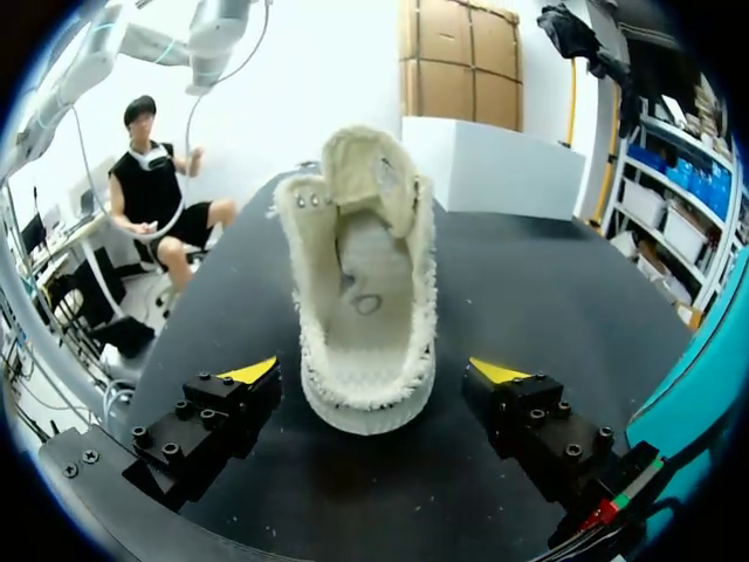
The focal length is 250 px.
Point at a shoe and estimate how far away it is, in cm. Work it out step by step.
Location: (363, 369)
Endpoints: (295, 291), (435, 269)
Apparent span = sqrt((435 - 295)^2 + (291 - 269)^2) = 142 px
True span ≈ 7.6 cm
Depth = focal length * true span / apparent span = 250 * 7.6 / 142 = 13.4 cm
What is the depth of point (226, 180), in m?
1.40
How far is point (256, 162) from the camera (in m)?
1.36
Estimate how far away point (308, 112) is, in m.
1.21
